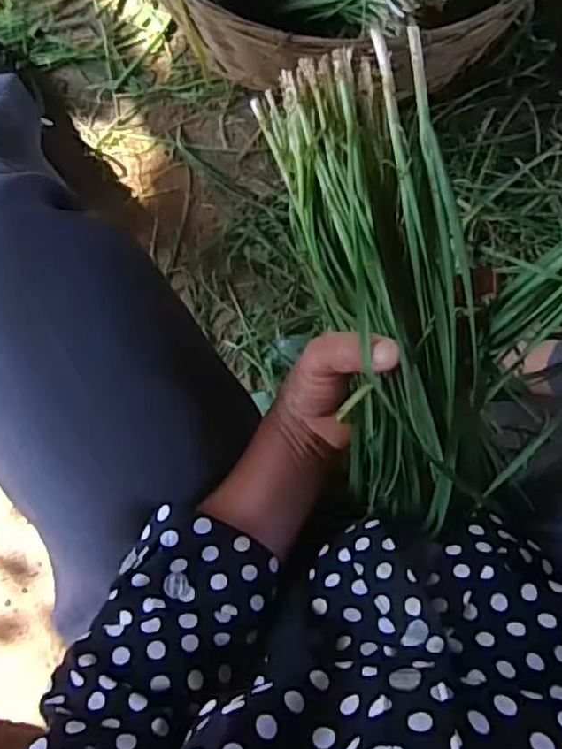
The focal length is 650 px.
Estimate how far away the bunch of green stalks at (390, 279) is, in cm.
39.1
